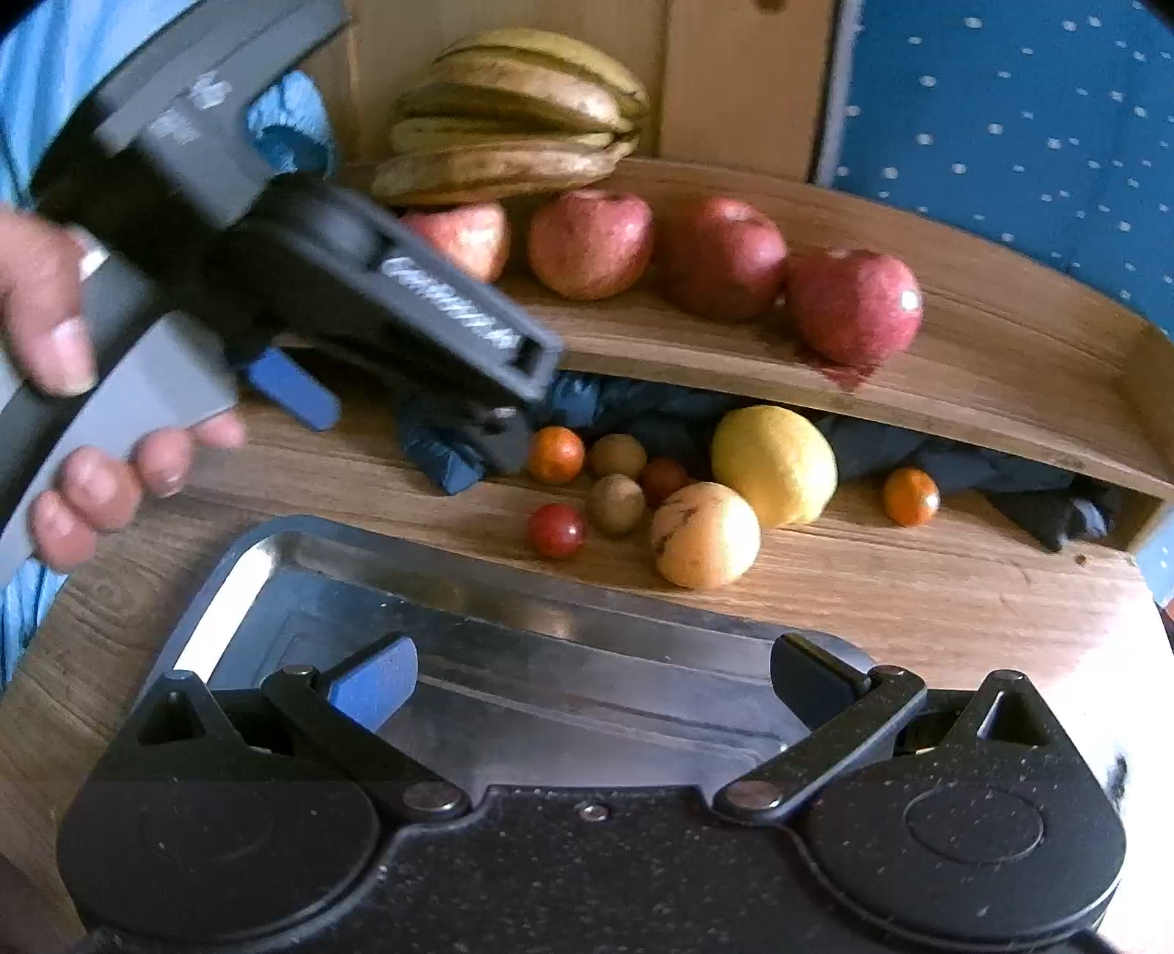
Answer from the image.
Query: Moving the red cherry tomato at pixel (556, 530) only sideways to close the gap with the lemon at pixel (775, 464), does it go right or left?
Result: right
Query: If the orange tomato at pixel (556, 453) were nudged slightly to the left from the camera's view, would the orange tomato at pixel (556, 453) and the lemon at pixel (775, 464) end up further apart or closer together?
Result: further apart
